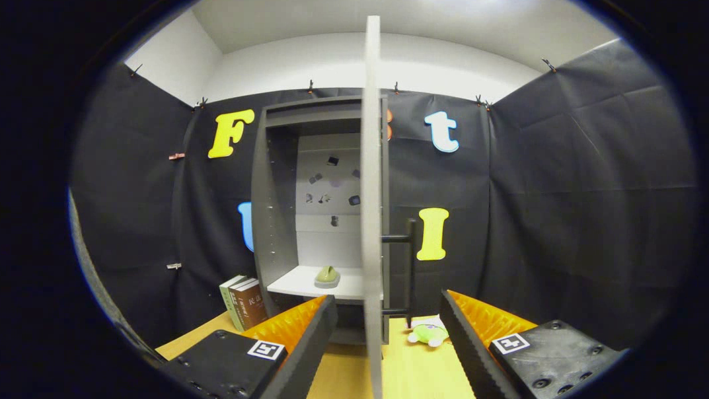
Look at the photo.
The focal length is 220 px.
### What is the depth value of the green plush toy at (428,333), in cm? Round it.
Maybe 62cm.

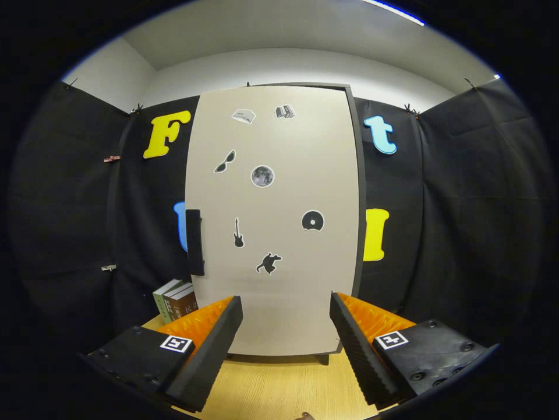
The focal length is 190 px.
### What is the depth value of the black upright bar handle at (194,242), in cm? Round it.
Maybe 34cm.

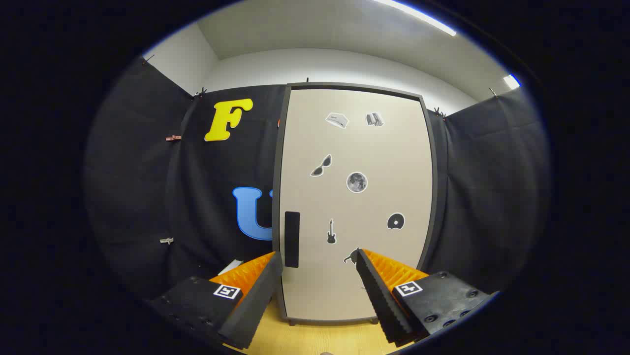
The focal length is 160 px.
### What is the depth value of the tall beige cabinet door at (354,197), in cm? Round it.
Maybe 32cm.

